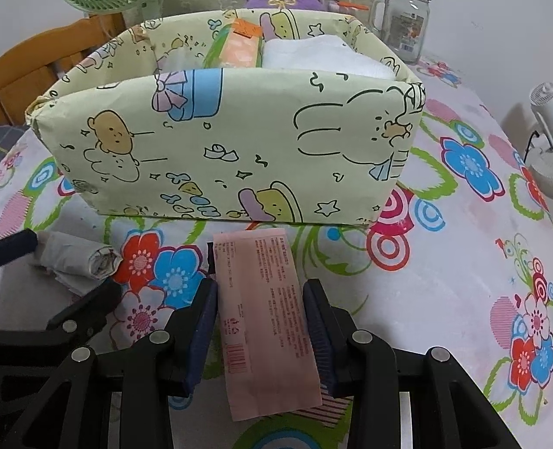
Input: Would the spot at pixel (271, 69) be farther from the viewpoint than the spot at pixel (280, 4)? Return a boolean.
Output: false
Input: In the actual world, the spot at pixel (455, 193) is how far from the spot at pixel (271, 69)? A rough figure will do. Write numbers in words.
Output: eighteen centimetres
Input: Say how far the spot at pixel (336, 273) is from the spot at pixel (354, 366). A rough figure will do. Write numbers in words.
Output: eight centimetres
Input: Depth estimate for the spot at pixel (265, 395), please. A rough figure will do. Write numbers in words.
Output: ten centimetres
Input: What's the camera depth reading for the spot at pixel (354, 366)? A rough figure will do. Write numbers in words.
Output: seven centimetres
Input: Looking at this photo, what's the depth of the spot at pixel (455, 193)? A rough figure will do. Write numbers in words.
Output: eighteen centimetres
